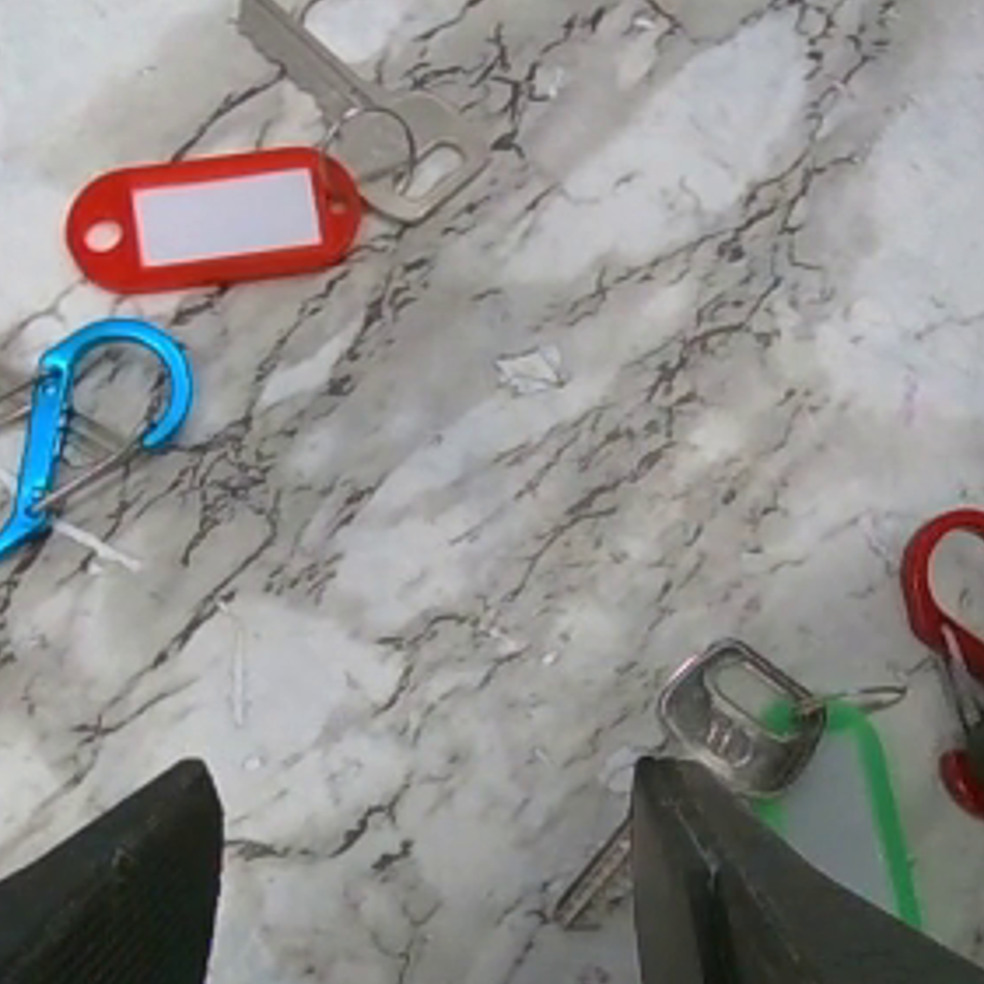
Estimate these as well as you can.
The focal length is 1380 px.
Q: I'm curious how long the red plastic key tag is. [mm] Just the number.
A: 49
Q: The red plastic key tag at (250, 215) is how far from the blue S-shaped carabiner at (54, 372)? [mm] Just the number.
A: 43
